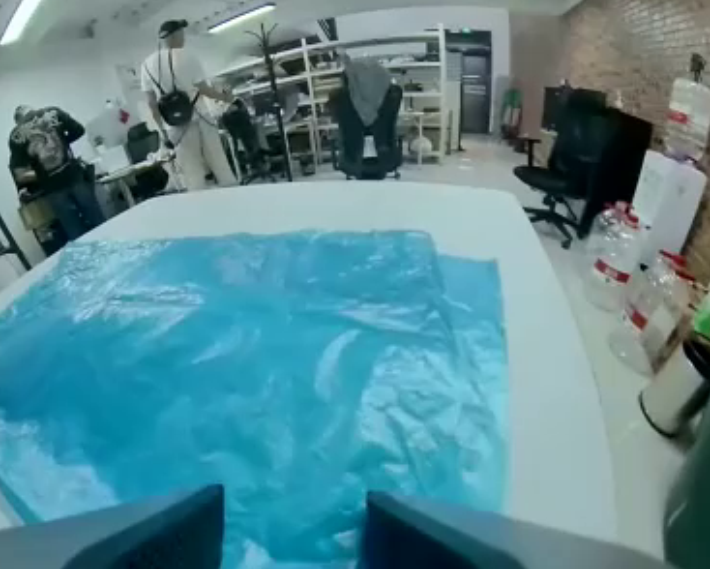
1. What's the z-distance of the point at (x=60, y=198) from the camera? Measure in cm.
about 161.1 cm
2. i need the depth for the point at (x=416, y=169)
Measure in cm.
about 385.8 cm
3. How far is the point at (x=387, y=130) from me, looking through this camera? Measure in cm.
about 209.0 cm
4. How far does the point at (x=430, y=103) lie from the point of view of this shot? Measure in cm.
about 399.4 cm
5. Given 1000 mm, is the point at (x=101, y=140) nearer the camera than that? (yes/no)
no
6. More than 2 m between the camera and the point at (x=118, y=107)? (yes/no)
yes
